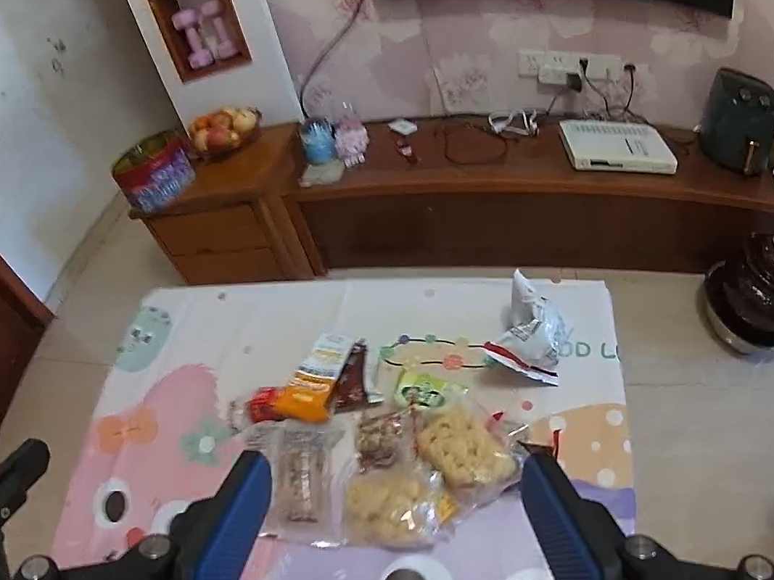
Question: Suppose you set the crumbly bag near column 476, row 461 and the fruit bowl near column 226, row 130 one over the other. Which one could fully conceal the other beneath it, the crumbly bag near column 476, row 461 or the fruit bowl near column 226, row 130?
Answer: The fruit bowl.

Question: If a short strip of tape had to go all the way around its width, which is it less likely to reach around, the fruit bowl near column 226, row 130 or the crumbly bag near column 476, row 461?
Answer: The fruit bowl.

